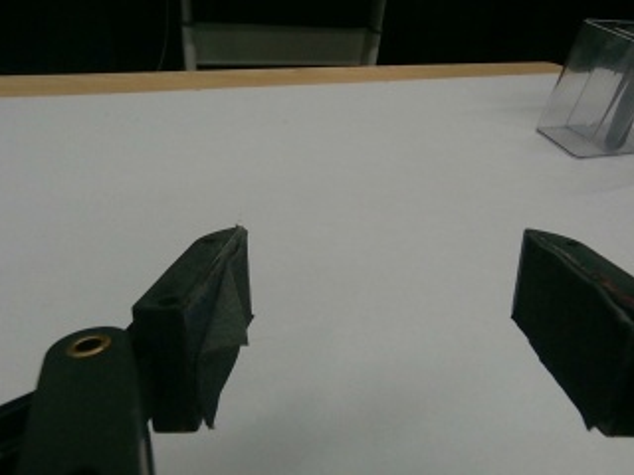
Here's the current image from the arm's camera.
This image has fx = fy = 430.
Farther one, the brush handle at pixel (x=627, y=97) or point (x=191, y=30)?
point (x=191, y=30)
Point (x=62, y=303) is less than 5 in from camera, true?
no
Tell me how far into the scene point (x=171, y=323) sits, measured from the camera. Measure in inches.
2.7 in
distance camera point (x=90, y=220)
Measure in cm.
24.8 cm
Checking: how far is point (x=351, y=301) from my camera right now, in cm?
22.1 cm
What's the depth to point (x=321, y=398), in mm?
179 mm
